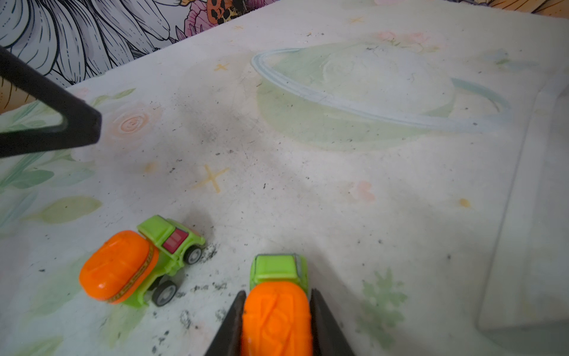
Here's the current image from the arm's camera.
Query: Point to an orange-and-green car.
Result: x=277, y=311
